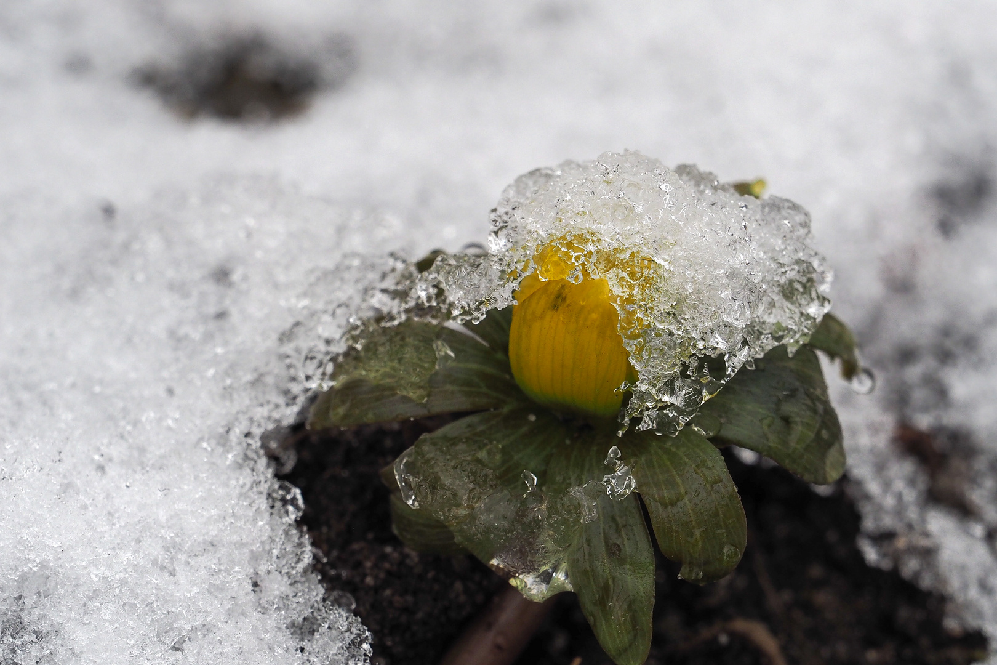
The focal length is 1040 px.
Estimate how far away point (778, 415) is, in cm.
11.8
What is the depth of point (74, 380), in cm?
13.5
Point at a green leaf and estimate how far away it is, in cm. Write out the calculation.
Pixel: (414, 377)
Edge pixels: (320, 395), (508, 363)
Apparent size = sqrt((508 - 320)^2 + (395 - 363)^2) = 191 px
True size ≈ 2.2 cm
Depth = focal length * true size / apparent size = 1040 * 2.2 / 191 = 12.0 cm
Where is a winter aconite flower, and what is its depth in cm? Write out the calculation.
Pixel: (568, 340)
Edge pixels: (540, 252), (596, 416)
Apparent size = sqrt((596 - 540)^2 + (416 - 252)^2) = 173 px
True size ≈ 1.9 cm
Depth = focal length * true size / apparent size = 1040 * 1.9 / 173 = 11.4 cm
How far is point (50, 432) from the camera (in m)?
0.124
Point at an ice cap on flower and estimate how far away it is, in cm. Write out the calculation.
Pixel: (654, 268)
Edge pixels: (442, 259), (828, 307)
Apparent size = sqrt((828 - 442)^2 + (307 - 259)^2) = 389 px
True size ≈ 4.2 cm
Depth = focal length * true size / apparent size = 1040 * 4.2 / 389 = 11.2 cm
